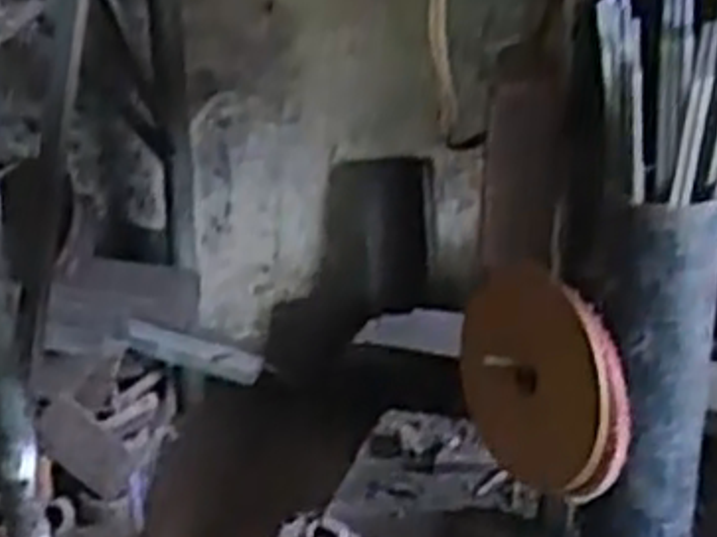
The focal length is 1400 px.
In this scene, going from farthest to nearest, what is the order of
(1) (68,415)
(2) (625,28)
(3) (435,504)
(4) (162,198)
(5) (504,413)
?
(4) (162,198), (1) (68,415), (3) (435,504), (5) (504,413), (2) (625,28)

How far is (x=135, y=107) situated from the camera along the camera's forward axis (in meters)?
2.243

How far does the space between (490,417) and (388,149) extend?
1.605 meters

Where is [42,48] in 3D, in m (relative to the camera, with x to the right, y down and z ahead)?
(-0.463, -0.323, 2.035)

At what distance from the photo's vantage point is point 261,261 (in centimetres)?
241.7

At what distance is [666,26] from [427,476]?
0.326 m

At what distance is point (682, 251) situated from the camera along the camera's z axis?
60.3 centimetres

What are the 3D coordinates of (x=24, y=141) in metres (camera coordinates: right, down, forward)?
(-0.559, -0.214, 2.321)

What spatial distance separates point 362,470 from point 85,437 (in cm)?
121.0

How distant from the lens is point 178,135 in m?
2.240

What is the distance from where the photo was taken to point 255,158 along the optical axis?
2.335 metres

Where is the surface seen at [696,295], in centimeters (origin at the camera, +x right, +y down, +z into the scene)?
(14.5, 1.2, 61.6)

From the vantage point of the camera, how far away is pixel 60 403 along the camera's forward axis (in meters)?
1.994

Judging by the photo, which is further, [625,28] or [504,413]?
[504,413]

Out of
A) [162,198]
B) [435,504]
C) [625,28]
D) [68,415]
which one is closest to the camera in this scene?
[625,28]

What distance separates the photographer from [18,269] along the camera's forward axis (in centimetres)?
190.5

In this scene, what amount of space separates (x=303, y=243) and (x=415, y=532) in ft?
5.393

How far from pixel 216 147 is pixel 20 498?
3.092 ft

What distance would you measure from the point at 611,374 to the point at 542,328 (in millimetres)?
36

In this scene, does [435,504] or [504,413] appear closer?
[504,413]

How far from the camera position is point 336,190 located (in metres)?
2.351

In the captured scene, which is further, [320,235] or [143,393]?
[320,235]

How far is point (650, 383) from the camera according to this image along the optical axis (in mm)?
627
